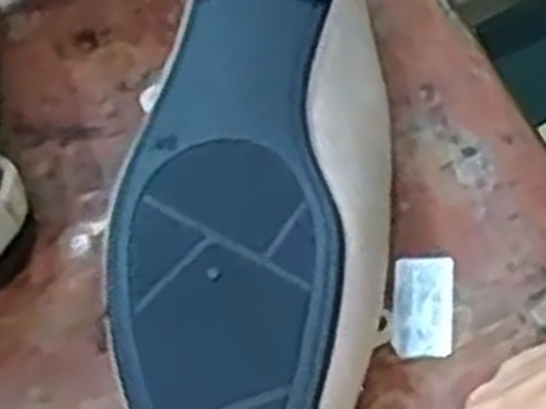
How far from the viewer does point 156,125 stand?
41.6 cm

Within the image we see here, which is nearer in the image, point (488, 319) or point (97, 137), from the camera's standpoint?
point (488, 319)

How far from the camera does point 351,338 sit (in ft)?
1.22

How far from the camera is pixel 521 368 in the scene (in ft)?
1.07

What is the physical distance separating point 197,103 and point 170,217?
4.7cm

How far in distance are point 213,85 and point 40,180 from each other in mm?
87

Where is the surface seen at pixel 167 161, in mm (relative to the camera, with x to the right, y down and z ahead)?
(-34, -14, 406)

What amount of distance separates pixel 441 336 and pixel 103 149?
6.18 inches

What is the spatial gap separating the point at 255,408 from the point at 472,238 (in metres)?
0.11

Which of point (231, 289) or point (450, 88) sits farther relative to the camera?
point (450, 88)

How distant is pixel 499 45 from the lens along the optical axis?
126.6 centimetres

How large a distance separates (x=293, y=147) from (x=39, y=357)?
0.11m

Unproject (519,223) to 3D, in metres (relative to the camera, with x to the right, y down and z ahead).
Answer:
(0.088, 0.007, 0.421)

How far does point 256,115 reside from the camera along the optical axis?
1.352ft

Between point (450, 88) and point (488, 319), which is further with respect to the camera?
point (450, 88)

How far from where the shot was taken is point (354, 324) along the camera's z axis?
375mm

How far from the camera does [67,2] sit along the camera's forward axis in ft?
1.72

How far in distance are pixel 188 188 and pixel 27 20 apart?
16.3cm

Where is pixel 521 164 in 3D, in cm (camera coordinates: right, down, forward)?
(9.2, -1.5, 43.6)

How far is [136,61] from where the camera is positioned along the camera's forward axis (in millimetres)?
499

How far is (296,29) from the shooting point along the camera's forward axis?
1.427 ft
